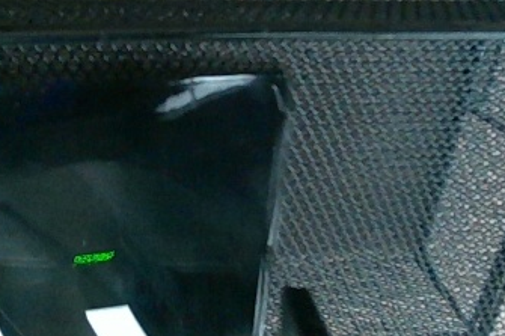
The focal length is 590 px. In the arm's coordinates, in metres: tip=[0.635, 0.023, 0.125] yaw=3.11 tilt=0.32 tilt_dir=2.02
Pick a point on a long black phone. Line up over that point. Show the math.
Long black phone: at (116, 256)
Going straight down, the gripper lands at: (135, 306)
Error right in the picture ~ -0.005 m
Error up in the picture ~ 0.020 m
Picture right, in the arm's axes = (cos(yaw), sin(yaw)) = (cos(3.11), sin(3.11)) = (-1.000, 0.032)
Picture up, in the arm's axes = (-sin(yaw), cos(yaw)) = (-0.032, -1.000)
Move = error right * picture right + error up * picture up = -0.005 * (-1.000, 0.032) + 0.020 * (-0.032, -1.000) = (0.004, -0.020) m
Target = tip + move = (0.635, 0.023) + (0.004, -0.020) = (0.639, 0.003) m
Distance to move = sqrt(0.004**2 + (-0.020)**2) = 0.02040 m
Lined up already (within 0.02 m)? 0.02040 >= 0.02, so no
